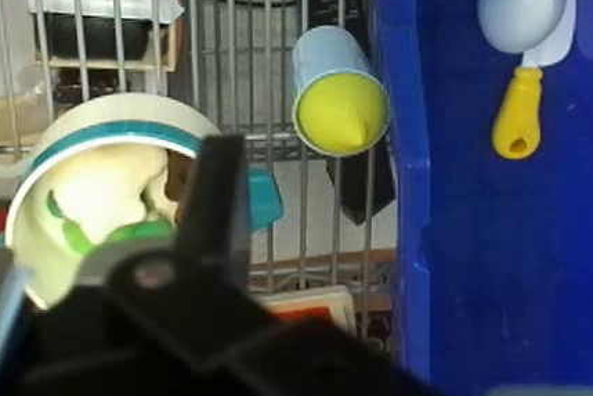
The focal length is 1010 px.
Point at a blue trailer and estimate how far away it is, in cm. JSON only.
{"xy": [538, 269], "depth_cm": 61.8}
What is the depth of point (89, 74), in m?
0.947
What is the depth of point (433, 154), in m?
0.579
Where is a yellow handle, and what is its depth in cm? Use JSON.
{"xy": [517, 119], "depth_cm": 56.2}
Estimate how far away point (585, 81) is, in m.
0.553
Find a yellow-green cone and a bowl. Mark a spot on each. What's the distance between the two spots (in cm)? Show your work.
Yellow-green cone: pixel (343, 103), depth ~ 48.8 cm
Bowl: pixel (112, 119), depth ~ 52.1 cm
Gap across the image ~ 11.9 cm
Depth gap = 52.1 - 48.8 = 3.3 cm
Distance = sqrt(gap across the image**2 + depth gap**2) = sqrt(11.9**2 + 3.3**2) = 12.3 cm
